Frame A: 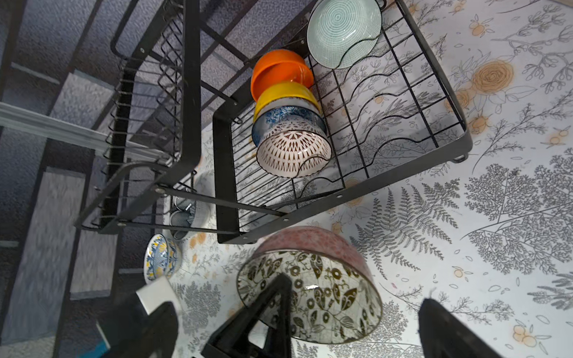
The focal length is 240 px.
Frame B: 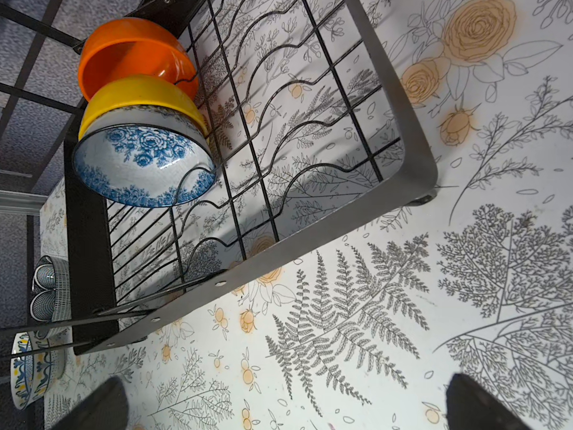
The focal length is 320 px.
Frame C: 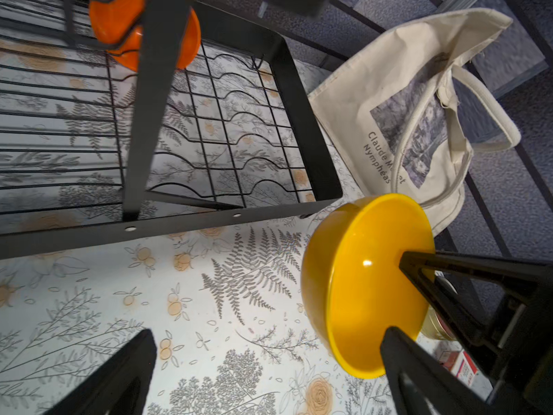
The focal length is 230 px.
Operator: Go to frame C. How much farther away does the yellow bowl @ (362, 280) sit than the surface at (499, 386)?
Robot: 60mm.
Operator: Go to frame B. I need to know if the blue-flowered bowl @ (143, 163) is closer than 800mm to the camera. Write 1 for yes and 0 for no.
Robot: 1
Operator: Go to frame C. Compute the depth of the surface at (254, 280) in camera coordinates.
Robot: 286mm.
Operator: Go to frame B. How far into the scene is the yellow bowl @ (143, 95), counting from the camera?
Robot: 263mm.
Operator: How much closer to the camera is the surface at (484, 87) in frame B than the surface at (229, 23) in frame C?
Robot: 138mm.
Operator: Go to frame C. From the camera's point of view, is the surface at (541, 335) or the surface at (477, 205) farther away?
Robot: The surface at (477, 205).
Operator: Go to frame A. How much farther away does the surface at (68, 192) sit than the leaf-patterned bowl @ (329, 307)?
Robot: 408mm.
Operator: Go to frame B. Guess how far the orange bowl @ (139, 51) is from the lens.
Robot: 336mm.
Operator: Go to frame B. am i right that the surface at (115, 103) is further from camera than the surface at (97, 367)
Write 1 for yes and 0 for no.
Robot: 0
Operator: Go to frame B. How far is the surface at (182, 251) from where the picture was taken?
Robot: 367mm.
